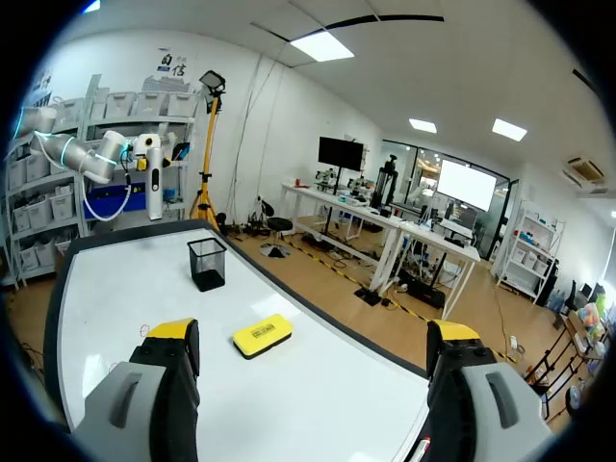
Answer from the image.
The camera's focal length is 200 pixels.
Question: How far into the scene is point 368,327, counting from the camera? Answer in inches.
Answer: 57.6 inches

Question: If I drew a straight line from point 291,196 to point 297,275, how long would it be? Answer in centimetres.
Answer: 174.1 centimetres

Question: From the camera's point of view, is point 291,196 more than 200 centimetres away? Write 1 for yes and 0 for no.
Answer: 1

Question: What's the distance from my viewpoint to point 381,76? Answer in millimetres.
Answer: 2151 millimetres

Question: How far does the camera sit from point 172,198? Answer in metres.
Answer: 1.718 metres

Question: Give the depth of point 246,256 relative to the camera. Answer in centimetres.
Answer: 61.1 centimetres

